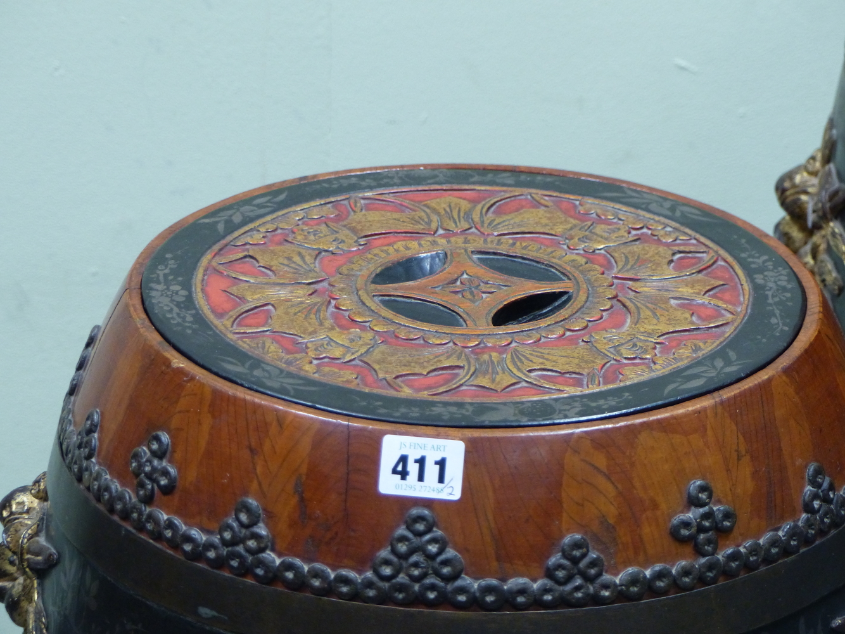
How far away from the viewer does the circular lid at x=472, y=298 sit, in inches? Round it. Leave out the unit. 35
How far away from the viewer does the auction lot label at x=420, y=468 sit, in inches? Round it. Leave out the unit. 30
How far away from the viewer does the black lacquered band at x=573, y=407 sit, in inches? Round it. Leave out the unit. 31
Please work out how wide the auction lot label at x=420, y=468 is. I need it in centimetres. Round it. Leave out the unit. 3
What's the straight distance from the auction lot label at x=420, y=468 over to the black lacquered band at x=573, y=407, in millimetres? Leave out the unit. 73
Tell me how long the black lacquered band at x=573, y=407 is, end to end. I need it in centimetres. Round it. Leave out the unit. 30
